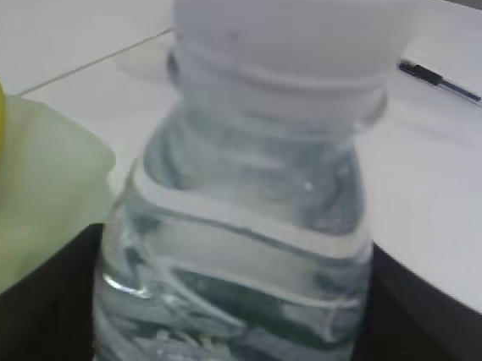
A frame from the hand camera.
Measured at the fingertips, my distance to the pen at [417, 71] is 416 mm.
